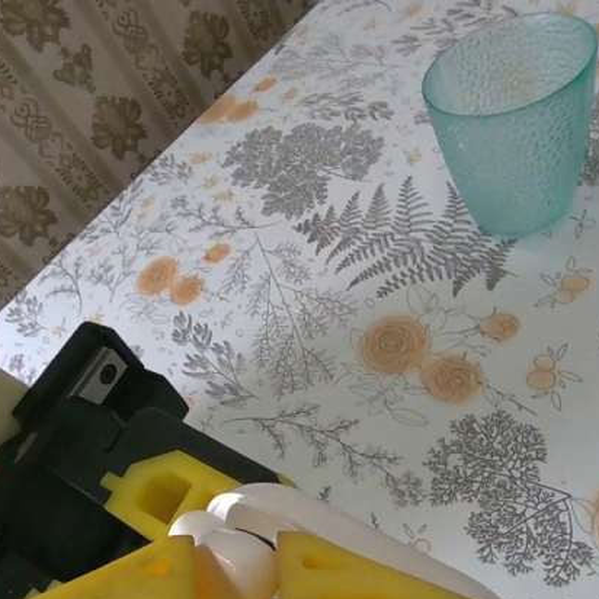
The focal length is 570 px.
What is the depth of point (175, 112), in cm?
66.2
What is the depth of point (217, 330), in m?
0.405
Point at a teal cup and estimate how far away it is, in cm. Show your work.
Pixel: (509, 90)
Edge pixels: (429, 116), (587, 130)
Size in the image = √((587 − 429)² + (130 − 116)²) = 159 px
Actual size ≈ 7.5 cm
Distance = focal length × actual size ÷ size in the image = 570 × 7.5 ÷ 159 = 26.9 cm
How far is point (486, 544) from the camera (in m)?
0.252
